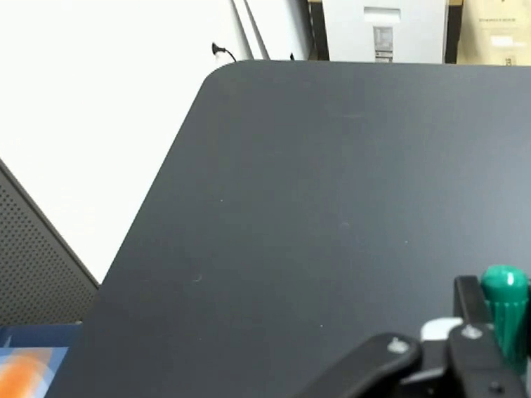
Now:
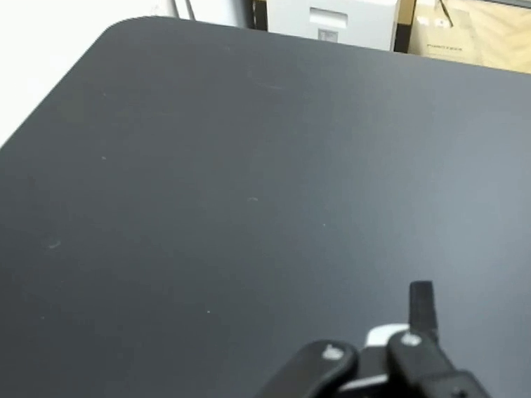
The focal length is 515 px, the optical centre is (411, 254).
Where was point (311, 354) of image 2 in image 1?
on the gripper
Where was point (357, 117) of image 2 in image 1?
[424, 136]
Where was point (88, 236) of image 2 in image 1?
[220, 269]
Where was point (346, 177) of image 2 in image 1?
[420, 196]
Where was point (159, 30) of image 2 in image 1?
[245, 74]
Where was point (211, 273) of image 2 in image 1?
[318, 293]
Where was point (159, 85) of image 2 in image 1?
[253, 127]
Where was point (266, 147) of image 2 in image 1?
[349, 175]
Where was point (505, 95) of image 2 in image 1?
out of view
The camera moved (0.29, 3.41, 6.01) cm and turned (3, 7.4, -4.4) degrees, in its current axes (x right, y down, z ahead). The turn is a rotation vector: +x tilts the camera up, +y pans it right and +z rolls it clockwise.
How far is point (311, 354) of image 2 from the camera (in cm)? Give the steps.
Same point in image 1: it moves with the camera, so can't triangulate
Estimated depth ≈ 11.7 cm
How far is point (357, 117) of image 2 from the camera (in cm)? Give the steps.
Same point in image 1: (424, 136)
Lens distortion: small
Without the rotation = (424, 136) rotated by (-3, -7.4, 4.4) degrees = (366, 162)
Parallax in y = 162 - 117 = 45 px
Pixels from centre = 162 - 254 = -92 px
Depth = (focal length · move down - pixels from centre · move ahead) / parallax = (515 · 3.41 - (-92) · 6.01) / 45 = (1756.15 - (-552.92)) / 45 = 2309.07 / 45 = 51.3 cm
